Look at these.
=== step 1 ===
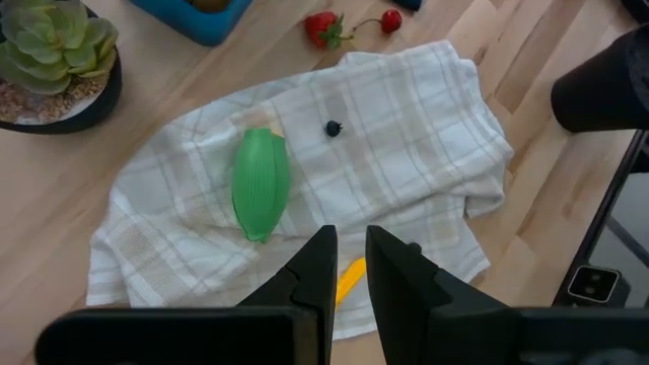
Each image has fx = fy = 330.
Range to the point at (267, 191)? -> 250 millimetres
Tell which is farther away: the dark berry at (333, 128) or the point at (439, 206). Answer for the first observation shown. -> The point at (439, 206)
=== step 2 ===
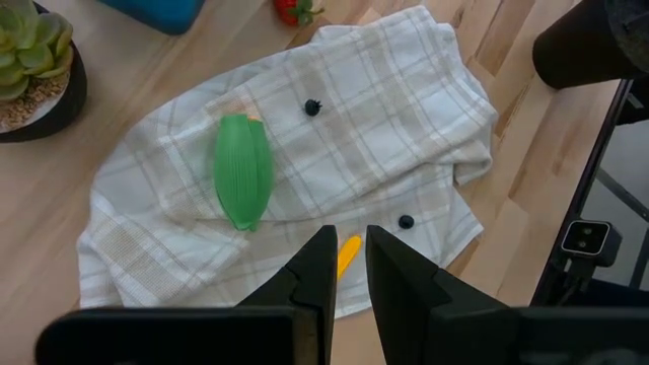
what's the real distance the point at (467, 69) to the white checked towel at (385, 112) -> 128 millimetres
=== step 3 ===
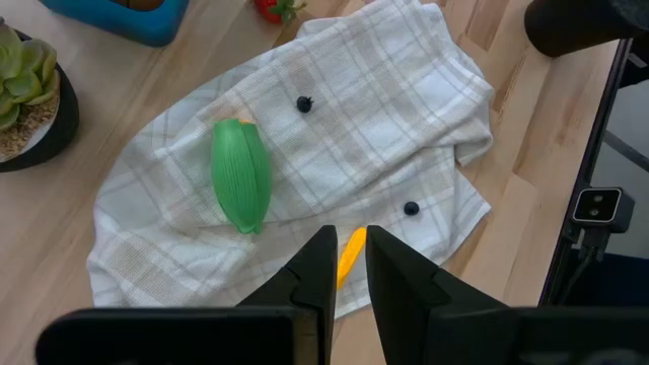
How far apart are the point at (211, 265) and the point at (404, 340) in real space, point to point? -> 208 millimetres
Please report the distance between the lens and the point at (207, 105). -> 277 millimetres
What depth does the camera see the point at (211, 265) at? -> 250 millimetres
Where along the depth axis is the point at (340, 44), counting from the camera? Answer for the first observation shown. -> 344 millimetres
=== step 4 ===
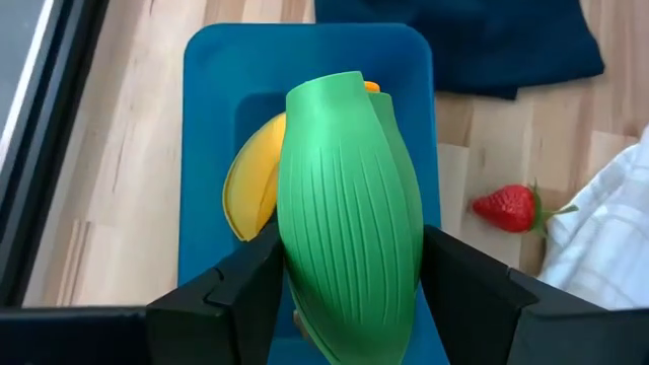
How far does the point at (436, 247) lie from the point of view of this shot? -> 90 millimetres
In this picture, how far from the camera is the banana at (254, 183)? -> 193 millimetres
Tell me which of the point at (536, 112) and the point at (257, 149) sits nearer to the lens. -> The point at (257, 149)
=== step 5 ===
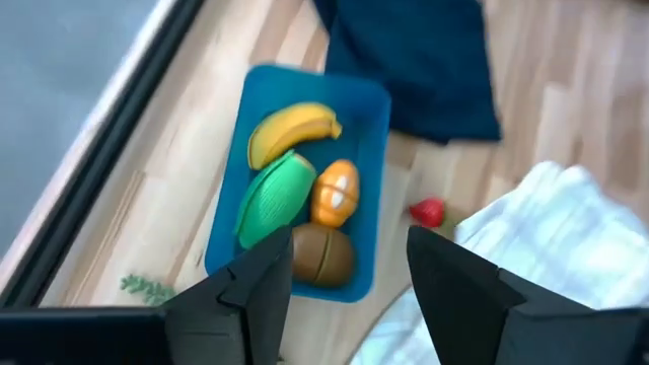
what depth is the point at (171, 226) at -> 304 millimetres
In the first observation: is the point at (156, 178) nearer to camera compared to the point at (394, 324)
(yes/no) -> No
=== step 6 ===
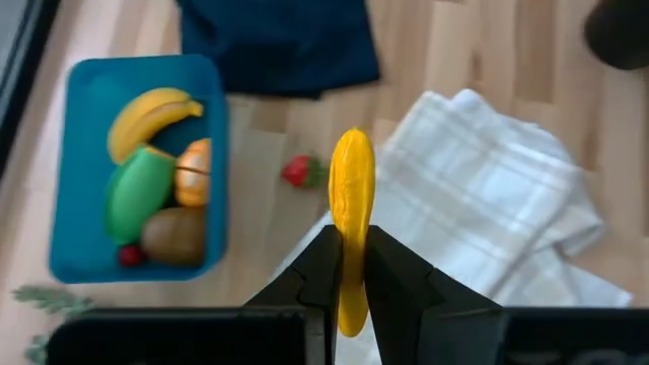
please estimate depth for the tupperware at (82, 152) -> 281 millimetres
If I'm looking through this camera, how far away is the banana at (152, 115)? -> 307 millimetres
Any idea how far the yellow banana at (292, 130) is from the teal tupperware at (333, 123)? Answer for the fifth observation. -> 45 millimetres
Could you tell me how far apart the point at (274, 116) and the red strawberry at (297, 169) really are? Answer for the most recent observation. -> 74 millimetres
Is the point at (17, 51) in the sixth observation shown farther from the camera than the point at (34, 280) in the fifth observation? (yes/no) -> Yes
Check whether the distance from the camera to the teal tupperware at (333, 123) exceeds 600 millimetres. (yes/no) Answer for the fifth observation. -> No
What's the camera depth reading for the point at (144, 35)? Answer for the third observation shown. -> 265 millimetres
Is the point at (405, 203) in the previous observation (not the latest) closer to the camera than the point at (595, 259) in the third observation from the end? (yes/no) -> No
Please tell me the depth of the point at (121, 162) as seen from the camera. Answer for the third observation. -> 263 millimetres
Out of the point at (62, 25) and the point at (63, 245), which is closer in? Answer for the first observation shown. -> The point at (62, 25)
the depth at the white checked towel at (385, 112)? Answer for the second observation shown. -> 337 millimetres
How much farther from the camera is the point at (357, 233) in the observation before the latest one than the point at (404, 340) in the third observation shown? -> 228 millimetres
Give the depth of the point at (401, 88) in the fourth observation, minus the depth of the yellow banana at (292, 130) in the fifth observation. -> -104 millimetres
